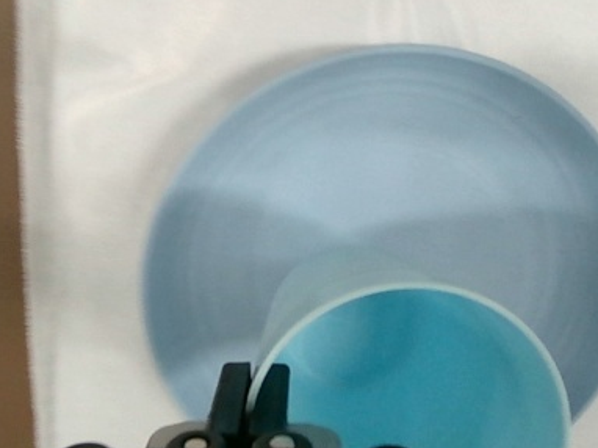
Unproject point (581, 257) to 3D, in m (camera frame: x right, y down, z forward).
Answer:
(0.118, 0.014, 0.256)

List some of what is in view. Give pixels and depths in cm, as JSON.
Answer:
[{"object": "blue cup", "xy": [435, 397], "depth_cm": 21.6}]

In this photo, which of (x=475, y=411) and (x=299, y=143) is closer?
(x=475, y=411)

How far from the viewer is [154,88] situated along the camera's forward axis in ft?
0.760

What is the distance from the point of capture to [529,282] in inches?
10.22

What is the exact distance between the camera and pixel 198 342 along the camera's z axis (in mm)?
256

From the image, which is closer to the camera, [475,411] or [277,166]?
[475,411]

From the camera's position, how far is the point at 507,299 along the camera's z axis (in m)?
0.262

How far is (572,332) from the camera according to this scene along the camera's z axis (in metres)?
0.264

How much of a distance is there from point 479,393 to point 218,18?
0.161 meters

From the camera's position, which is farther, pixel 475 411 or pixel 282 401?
pixel 475 411

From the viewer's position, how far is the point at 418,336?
237 millimetres

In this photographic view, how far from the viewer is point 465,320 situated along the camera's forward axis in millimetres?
213

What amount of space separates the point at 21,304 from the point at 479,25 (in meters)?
0.221

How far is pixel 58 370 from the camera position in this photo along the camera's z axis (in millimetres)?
270

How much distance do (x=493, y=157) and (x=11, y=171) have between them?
19.4cm

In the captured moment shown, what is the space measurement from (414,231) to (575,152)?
7.2cm

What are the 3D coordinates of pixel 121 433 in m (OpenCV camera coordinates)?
(-0.081, 0.096, 0.281)
